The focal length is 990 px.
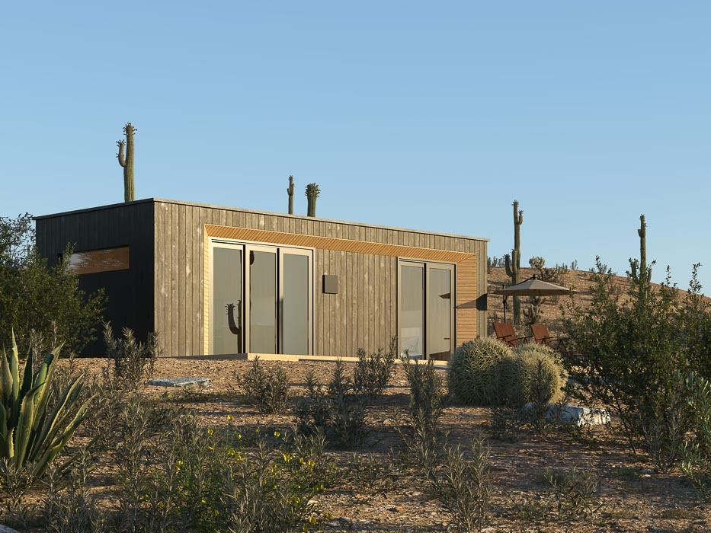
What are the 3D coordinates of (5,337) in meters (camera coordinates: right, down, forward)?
(-4.56, 0.93, 13.10)

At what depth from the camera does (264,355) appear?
650 inches

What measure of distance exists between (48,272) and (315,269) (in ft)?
17.3

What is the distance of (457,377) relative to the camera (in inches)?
427

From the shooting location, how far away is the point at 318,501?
656 centimetres

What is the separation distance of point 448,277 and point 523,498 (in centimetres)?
1490

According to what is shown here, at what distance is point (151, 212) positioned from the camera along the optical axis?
633 inches

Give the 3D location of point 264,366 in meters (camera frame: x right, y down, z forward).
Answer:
(-1.26, 1.39, 13.85)

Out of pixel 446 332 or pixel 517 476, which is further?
pixel 446 332

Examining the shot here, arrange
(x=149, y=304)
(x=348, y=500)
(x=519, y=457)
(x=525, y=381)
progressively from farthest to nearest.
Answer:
(x=149, y=304), (x=525, y=381), (x=519, y=457), (x=348, y=500)

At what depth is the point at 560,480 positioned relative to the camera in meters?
7.05

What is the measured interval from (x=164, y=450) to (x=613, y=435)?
14.0 feet

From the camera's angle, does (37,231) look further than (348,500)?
Yes

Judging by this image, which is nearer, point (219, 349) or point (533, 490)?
point (533, 490)

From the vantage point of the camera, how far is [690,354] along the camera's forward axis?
324 inches

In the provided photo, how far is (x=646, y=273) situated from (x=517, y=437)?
180 centimetres

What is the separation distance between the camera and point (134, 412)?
7192 mm

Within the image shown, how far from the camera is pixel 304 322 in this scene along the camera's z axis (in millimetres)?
18500

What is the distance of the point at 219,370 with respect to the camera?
43.7 feet

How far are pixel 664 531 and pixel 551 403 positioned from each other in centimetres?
410

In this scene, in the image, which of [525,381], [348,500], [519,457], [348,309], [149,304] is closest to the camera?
[348,500]

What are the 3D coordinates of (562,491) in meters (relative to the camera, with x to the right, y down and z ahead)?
(1.39, 1.51, 6.65)

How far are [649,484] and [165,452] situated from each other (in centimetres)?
347
